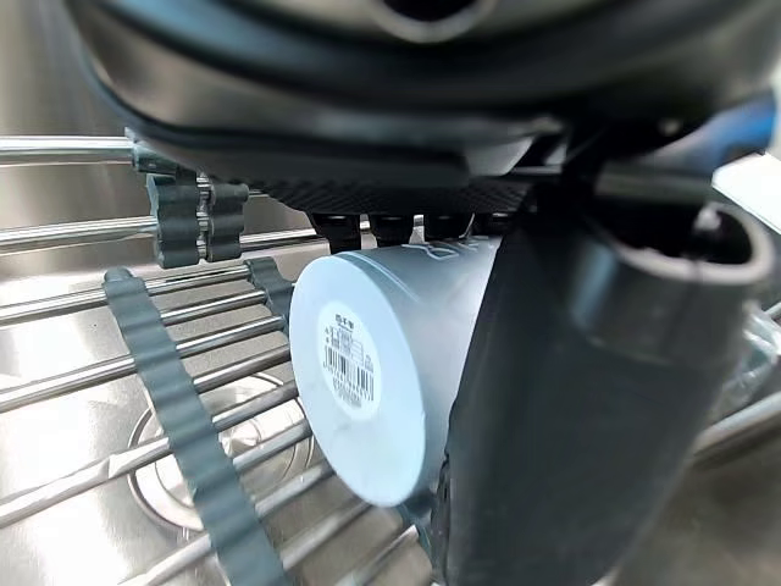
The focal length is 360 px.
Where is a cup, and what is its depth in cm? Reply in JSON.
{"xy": [383, 318], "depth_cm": 8.2}
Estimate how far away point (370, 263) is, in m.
0.09
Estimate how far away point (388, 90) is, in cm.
4.1
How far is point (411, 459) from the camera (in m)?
0.08
